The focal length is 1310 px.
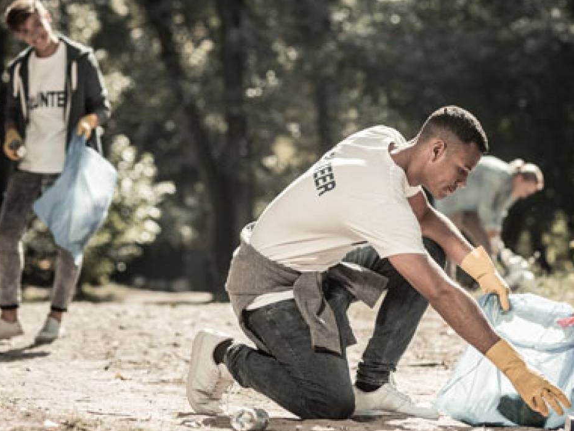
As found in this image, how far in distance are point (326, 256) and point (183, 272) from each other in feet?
97.6

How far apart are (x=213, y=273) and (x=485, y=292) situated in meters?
16.5

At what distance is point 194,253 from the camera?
35.7m

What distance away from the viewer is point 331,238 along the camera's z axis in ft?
17.5

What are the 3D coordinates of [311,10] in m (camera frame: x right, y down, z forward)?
(0.43, -3.65, 23.30)

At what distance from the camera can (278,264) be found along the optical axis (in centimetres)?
546

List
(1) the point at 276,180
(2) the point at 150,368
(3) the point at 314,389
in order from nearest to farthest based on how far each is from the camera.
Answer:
(3) the point at 314,389
(2) the point at 150,368
(1) the point at 276,180

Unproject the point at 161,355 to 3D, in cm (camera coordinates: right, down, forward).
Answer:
(-78, 87, 816)

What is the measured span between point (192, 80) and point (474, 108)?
4.88 metres

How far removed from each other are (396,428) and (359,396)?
40 centimetres

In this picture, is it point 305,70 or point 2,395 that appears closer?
point 2,395

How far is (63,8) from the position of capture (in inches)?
848

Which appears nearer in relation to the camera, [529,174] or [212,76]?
[529,174]

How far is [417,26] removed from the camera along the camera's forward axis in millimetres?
22933

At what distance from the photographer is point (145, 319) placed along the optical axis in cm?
1040

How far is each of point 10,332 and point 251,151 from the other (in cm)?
1468

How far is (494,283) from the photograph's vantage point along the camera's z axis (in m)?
5.67

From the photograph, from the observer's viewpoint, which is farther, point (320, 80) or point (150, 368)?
point (320, 80)

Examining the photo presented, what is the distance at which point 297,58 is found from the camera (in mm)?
23373

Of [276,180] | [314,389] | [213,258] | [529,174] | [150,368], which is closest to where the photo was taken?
[314,389]

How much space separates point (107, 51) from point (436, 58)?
5.84 m

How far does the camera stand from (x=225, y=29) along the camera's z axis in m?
22.3

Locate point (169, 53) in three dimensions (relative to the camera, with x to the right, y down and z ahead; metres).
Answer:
(-2.04, -2.82, 22.86)
